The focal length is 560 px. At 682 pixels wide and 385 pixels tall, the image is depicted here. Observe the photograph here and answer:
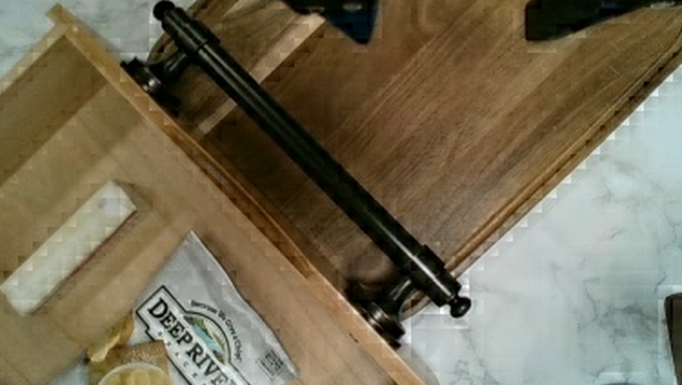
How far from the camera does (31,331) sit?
0.444m

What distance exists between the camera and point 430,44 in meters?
0.457

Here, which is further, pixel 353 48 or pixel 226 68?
pixel 353 48

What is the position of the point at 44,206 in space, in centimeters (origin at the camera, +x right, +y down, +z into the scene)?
(-23.8, 1.1, 45.2)

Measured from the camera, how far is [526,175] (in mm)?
443

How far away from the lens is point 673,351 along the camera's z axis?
426 mm

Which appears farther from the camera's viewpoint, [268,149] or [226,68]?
[268,149]

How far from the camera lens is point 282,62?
46.3cm

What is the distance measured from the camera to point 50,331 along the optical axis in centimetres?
44.3

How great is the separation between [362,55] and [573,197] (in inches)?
7.99

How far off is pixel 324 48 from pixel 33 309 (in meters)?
0.302

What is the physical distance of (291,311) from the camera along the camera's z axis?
434 mm

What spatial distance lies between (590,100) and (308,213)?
24.1cm

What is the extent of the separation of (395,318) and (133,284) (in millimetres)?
213

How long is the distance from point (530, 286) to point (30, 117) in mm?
404

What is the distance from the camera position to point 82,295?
17.49 inches

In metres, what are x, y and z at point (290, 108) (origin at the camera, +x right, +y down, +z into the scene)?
(-0.042, -0.070, 0.462)

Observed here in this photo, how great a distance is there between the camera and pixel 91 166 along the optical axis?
1.479ft

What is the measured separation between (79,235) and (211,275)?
10.0 centimetres

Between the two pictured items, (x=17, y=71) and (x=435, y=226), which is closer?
(x=17, y=71)

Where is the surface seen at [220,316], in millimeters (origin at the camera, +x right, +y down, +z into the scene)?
(-87, 90, 410)
